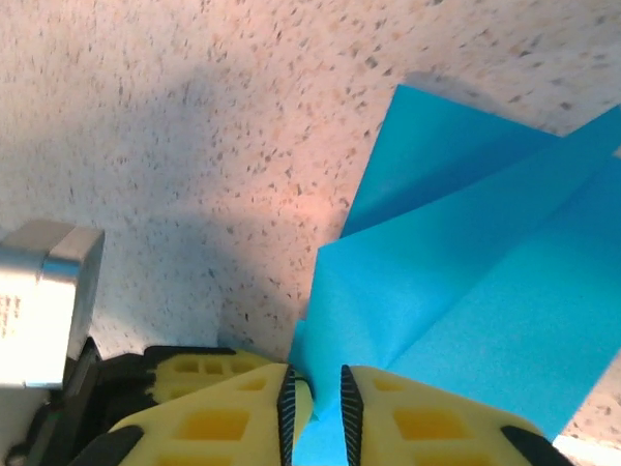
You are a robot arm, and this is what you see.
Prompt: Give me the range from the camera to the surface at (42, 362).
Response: 11.9 centimetres

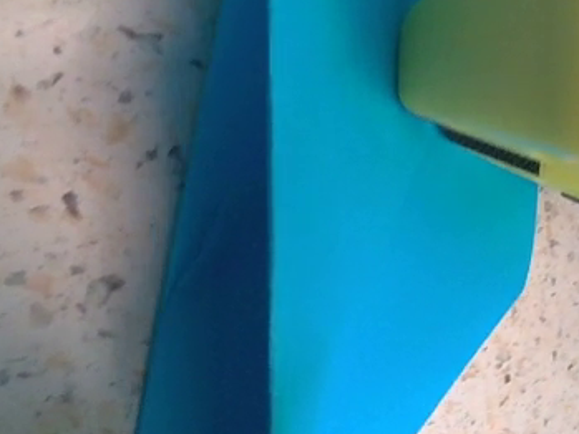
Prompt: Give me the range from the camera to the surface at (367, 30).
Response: 11.2 centimetres

